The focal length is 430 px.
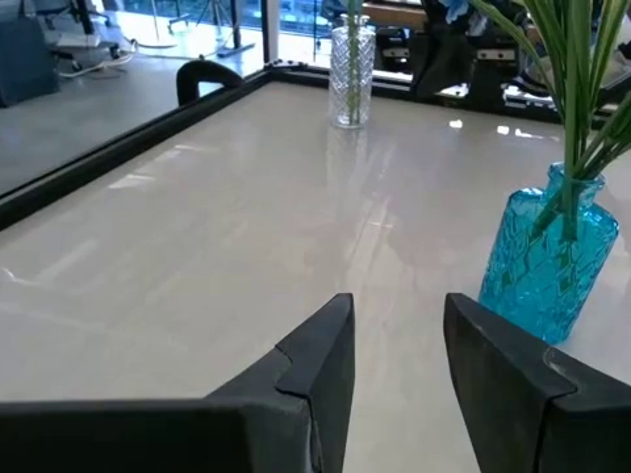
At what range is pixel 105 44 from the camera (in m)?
4.006

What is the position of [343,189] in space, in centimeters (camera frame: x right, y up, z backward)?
(3.0, 4.8, -43.7)

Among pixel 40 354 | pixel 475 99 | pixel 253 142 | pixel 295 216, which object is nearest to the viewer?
pixel 40 354

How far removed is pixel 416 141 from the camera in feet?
1.826

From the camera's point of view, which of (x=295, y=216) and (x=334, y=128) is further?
(x=334, y=128)

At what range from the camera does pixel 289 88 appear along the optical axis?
72.1cm

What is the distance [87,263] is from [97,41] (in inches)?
173.61

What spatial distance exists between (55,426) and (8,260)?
0.351 m

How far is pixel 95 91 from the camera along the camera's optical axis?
3.367 metres

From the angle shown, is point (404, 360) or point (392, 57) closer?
point (404, 360)

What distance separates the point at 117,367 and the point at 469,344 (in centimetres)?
22.7

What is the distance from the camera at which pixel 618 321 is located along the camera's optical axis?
0.284 m

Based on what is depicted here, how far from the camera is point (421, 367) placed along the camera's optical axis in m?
0.253

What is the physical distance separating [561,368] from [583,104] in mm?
199

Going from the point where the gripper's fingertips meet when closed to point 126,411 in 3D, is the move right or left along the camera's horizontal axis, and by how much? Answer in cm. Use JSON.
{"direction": "left", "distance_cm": 3.8}

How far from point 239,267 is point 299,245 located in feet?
0.175

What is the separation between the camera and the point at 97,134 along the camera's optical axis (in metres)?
2.735

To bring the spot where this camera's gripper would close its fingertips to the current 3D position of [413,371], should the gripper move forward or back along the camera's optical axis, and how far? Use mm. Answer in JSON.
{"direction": "forward", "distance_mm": 142}

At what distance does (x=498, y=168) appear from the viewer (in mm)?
495

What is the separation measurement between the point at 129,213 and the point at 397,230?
23.4 cm

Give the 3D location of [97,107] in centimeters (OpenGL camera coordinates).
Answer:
(-149.7, 89.8, -311.8)

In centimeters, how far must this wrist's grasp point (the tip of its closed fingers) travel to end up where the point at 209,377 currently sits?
17.1

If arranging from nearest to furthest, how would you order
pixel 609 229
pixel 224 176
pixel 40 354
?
pixel 609 229 → pixel 40 354 → pixel 224 176

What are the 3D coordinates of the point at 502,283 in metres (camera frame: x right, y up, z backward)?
(0.120, -0.030, -0.260)

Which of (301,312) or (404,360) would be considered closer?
(404,360)

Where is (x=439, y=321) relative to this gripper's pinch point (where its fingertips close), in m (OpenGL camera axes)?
(0.064, -0.038, -0.177)

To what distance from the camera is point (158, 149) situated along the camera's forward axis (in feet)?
1.649
